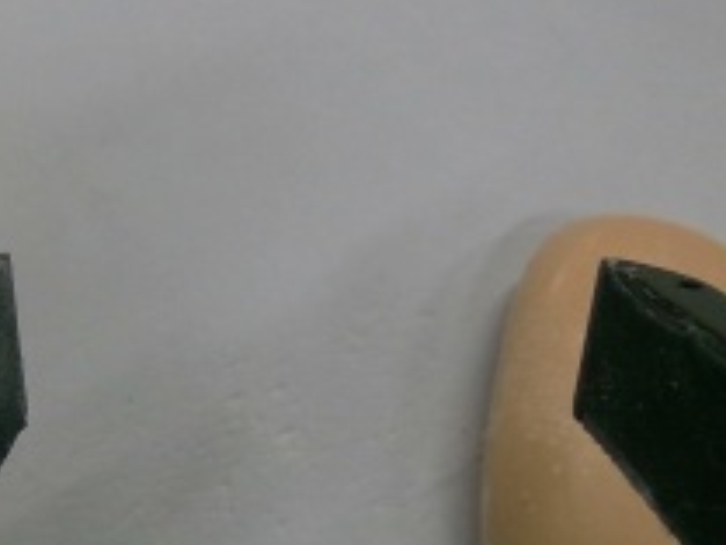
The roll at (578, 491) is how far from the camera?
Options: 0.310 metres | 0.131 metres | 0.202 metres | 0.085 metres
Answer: 0.131 metres
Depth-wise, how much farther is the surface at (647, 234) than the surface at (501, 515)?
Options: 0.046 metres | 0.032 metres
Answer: 0.032 metres
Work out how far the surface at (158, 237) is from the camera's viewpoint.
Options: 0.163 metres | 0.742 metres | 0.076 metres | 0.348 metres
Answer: 0.163 metres
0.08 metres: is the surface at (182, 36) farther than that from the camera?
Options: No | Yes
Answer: Yes
